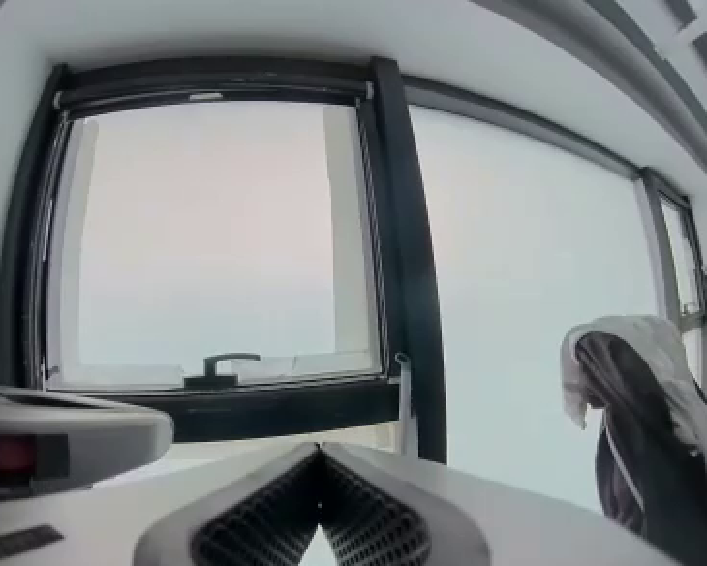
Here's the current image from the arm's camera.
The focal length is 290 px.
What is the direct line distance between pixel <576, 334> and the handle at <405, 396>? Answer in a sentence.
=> The straight-line distance between pixel <576, 334> and the handle at <405, 396> is 37.8 cm.
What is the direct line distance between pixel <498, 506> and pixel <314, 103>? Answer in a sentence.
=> The straight-line distance between pixel <498, 506> and pixel <314, 103> is 84.5 cm.
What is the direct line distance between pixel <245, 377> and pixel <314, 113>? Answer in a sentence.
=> The straight-line distance between pixel <245, 377> and pixel <314, 113> is 71.5 cm.
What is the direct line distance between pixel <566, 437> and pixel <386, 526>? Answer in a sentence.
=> The straight-line distance between pixel <566, 437> and pixel <386, 526> is 118.5 cm.
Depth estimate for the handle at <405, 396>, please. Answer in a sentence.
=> Seen from the camera, the handle at <405, 396> lies at a depth of 59.1 cm.
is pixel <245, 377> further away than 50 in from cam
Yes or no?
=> no
